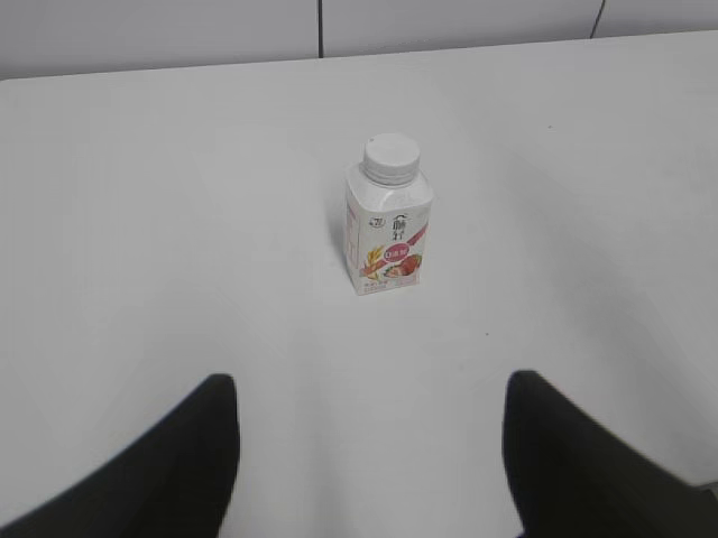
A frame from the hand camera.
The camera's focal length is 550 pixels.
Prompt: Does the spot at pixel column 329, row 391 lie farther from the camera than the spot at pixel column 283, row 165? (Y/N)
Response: N

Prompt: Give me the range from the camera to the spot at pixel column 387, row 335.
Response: about 40.9 centimetres

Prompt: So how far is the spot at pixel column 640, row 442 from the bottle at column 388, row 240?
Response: about 20.3 centimetres

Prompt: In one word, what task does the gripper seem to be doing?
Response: Reaching

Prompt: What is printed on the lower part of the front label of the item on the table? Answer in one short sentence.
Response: It shows pictures of strawberries and an ear of grain.

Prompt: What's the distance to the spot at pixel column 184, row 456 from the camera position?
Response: about 8.9 centimetres

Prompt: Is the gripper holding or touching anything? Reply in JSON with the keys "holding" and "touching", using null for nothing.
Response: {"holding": null, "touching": null}

